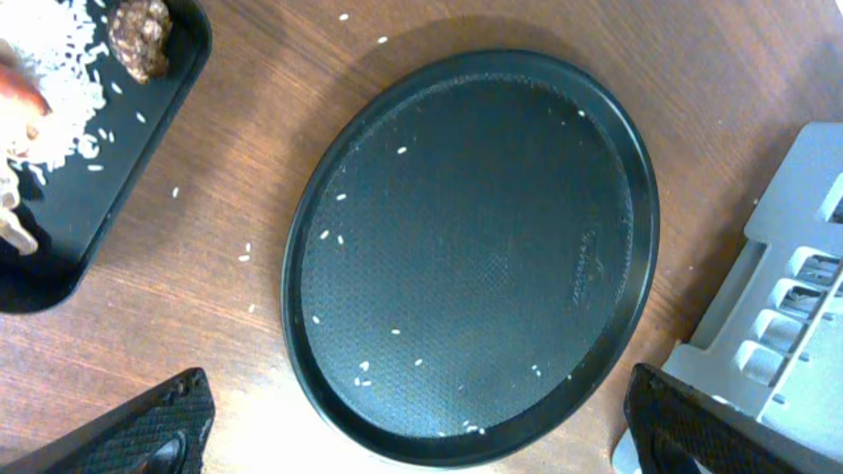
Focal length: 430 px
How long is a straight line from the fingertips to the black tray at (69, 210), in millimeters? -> about 259 millimeters
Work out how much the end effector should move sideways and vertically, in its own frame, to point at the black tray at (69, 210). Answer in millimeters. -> left by 205 millimeters / down by 21 millimeters
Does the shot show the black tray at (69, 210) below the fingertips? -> no
